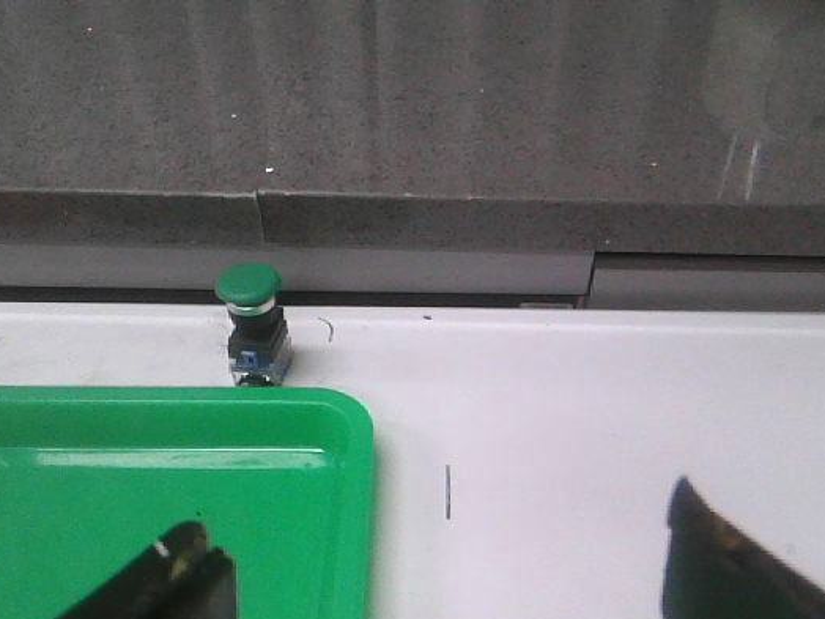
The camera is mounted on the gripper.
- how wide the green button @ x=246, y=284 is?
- Probably around 37 millimetres.
